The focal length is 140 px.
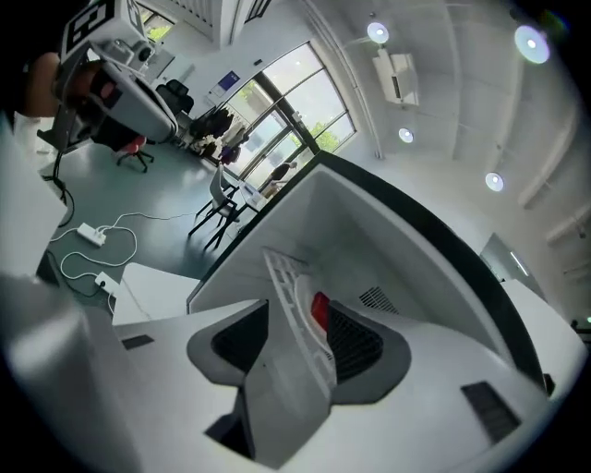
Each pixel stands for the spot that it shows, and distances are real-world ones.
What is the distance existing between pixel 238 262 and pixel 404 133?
5.343m

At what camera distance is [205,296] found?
0.263 m

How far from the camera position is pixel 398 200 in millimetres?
105

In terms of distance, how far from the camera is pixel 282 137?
11.799 ft

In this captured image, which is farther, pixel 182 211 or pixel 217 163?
pixel 217 163

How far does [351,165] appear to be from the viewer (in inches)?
5.66

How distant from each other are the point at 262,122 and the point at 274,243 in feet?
14.268

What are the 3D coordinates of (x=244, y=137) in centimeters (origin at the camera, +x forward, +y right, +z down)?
(297.8, -130.8, -244.7)

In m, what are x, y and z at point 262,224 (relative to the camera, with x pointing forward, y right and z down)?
(0.200, -0.049, -0.014)

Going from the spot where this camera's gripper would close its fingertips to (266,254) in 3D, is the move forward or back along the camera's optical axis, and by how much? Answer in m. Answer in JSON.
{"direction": "forward", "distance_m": 0.113}

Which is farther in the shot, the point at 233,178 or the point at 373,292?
the point at 233,178

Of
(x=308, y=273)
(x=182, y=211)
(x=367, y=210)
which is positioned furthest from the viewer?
(x=182, y=211)

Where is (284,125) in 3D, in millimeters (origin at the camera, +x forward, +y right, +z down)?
(3399, -324, -3134)

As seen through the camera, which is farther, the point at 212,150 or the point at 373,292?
the point at 212,150

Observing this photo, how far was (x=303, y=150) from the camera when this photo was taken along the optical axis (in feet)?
13.231

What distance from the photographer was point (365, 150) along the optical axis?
4425mm

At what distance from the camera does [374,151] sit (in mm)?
4584

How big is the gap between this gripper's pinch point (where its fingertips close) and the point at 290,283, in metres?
0.109

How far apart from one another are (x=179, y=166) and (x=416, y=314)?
317.5 centimetres

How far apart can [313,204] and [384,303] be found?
22.6 centimetres

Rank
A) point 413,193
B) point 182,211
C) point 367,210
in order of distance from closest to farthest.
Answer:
point 367,210 < point 182,211 < point 413,193

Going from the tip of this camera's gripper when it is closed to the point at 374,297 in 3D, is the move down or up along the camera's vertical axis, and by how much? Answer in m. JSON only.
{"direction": "down", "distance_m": 0.071}

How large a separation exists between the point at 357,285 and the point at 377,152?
5.995 meters

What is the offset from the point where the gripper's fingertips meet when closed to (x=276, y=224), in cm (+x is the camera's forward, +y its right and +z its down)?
(10.2, -2.3, -6.7)

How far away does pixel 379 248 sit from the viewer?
22.9 centimetres

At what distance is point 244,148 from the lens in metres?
3.459

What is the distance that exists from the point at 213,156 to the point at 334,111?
3.805 m
